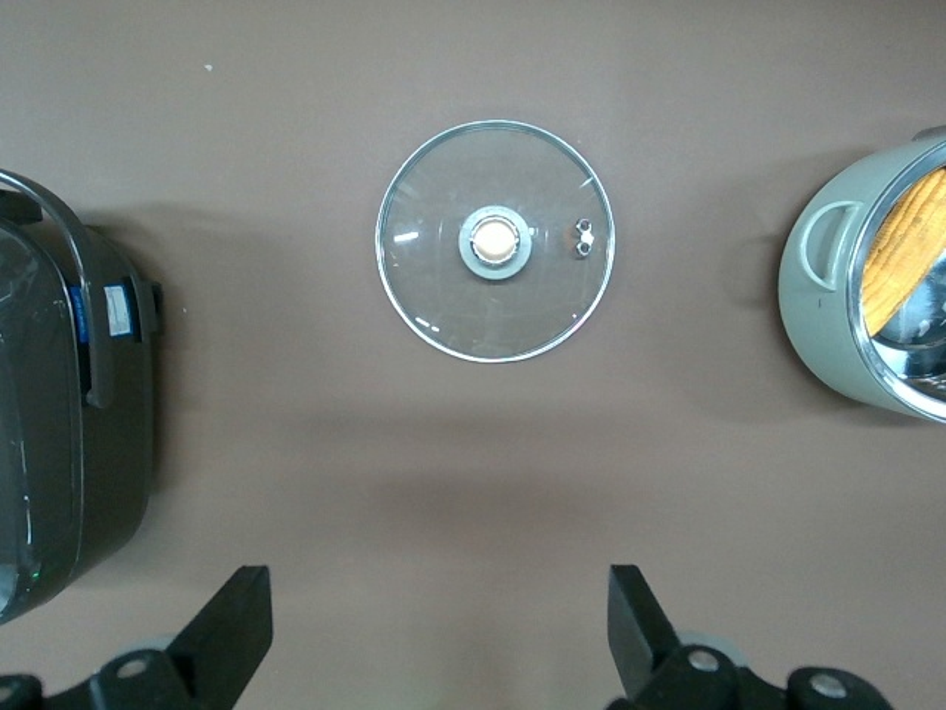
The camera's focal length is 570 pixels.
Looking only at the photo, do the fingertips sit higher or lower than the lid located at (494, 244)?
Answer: lower
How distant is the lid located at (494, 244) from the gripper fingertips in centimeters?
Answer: 42.3 centimeters
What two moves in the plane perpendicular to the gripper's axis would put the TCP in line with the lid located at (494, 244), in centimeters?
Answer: 2.6 centimeters right and 13.9 centimeters up
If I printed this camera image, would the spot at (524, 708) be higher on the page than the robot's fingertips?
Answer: no
